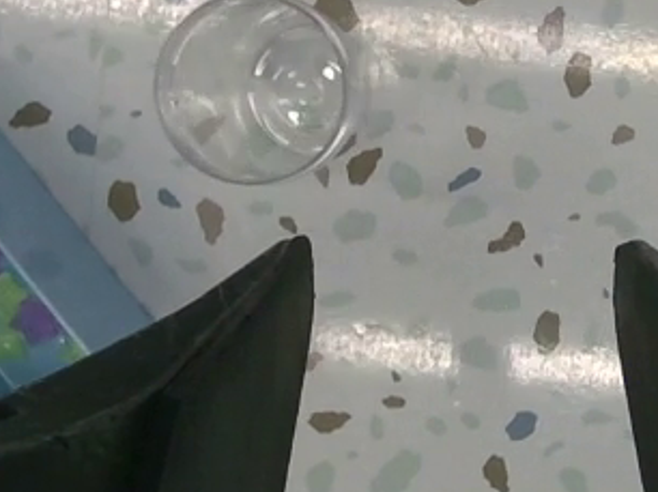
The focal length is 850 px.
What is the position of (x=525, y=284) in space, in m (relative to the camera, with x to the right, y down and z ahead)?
(0.090, 0.018, 0.384)

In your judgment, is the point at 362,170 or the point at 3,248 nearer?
the point at 3,248

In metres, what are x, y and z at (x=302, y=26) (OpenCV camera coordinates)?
(-0.012, -0.098, 0.379)

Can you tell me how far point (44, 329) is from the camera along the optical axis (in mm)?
409

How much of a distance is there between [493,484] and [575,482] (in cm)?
3.8

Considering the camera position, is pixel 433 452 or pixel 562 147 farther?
pixel 433 452

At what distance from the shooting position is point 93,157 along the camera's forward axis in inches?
15.87

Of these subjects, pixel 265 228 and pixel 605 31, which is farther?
pixel 265 228

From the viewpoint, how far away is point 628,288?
5.17 inches

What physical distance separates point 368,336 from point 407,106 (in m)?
0.107

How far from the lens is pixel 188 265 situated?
405 millimetres

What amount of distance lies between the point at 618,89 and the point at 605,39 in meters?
0.023

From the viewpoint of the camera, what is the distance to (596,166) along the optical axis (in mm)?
370

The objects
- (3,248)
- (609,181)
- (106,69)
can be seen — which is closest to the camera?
(3,248)

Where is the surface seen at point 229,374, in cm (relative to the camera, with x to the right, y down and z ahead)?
(-1.1, 1.5, 10.2)

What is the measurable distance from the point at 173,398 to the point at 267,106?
31.2 cm

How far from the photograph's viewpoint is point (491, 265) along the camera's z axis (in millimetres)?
384

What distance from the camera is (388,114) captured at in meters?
0.380

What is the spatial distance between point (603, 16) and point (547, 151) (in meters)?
0.066

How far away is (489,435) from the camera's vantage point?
0.398m

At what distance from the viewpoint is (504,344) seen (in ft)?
1.278

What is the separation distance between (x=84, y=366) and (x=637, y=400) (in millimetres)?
78

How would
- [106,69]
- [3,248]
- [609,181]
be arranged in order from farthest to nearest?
[106,69] > [609,181] > [3,248]
